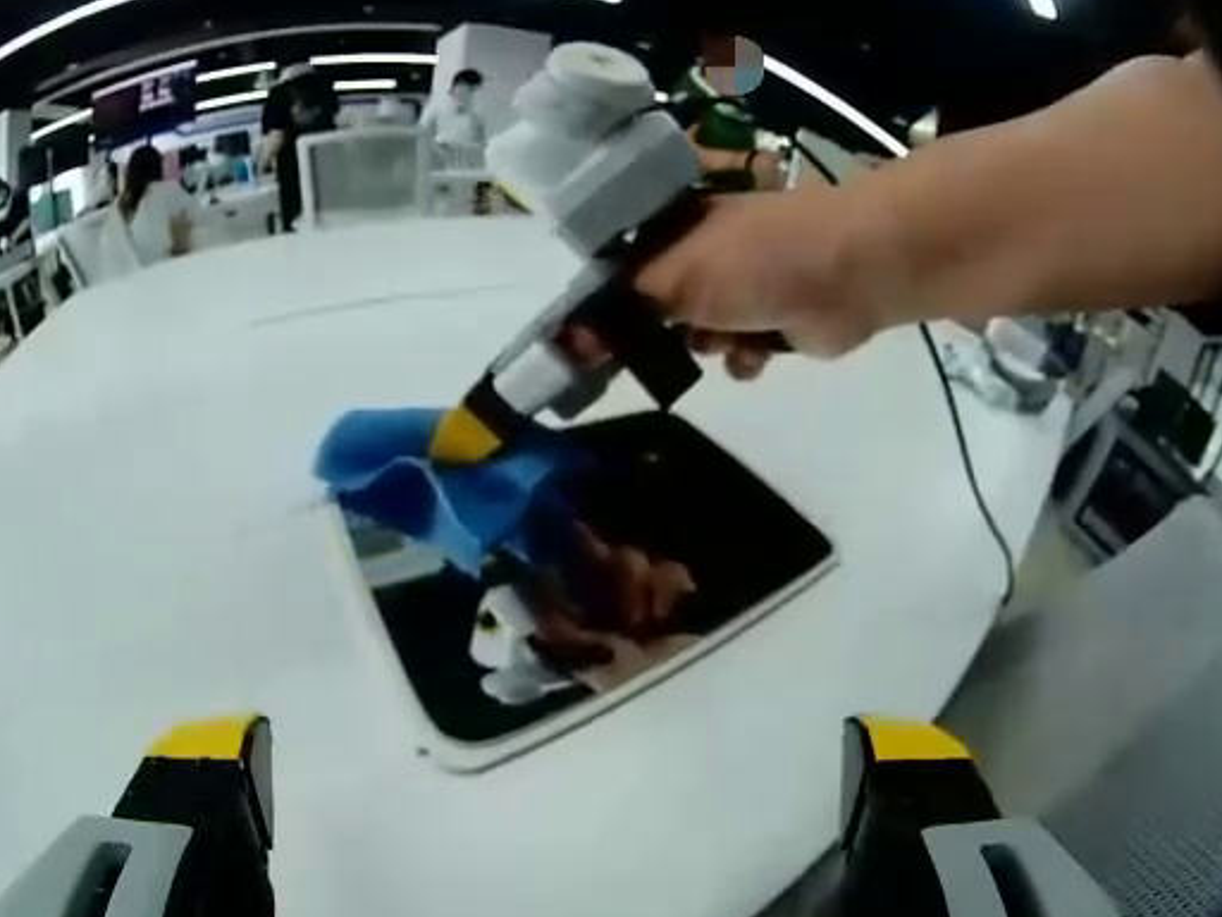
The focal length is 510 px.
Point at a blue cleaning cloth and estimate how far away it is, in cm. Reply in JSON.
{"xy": [497, 505], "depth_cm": 23.2}
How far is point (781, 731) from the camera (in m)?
0.17
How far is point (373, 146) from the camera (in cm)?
128.9
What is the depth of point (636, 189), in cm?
14.6
